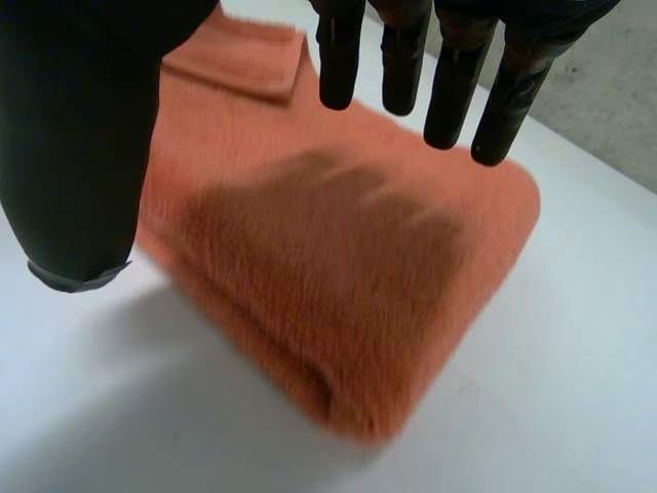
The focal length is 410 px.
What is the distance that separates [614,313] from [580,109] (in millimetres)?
422

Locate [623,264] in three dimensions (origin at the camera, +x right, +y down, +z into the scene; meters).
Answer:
(0.237, 0.017, 0.318)

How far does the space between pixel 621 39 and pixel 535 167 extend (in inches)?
10.49

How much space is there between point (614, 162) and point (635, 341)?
1.385 ft

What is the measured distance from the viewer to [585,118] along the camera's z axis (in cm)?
56.1

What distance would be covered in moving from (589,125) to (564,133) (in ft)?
0.106

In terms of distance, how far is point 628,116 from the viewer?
20.97 inches

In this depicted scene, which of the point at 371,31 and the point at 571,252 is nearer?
the point at 571,252

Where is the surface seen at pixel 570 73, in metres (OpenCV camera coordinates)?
(0.339, -0.234, 0.553)

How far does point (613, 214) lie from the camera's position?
1.318 feet

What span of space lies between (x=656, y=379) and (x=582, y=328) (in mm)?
44

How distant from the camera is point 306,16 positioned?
0.504 m

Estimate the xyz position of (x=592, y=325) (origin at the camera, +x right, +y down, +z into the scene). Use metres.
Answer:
(0.157, 0.048, 0.235)

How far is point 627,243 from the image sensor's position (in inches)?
13.94

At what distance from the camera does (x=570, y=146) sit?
55.5cm

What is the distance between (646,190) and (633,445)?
494 millimetres

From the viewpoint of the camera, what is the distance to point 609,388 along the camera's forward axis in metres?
0.201

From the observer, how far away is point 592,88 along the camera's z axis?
54.4cm

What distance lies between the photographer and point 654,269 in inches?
13.11
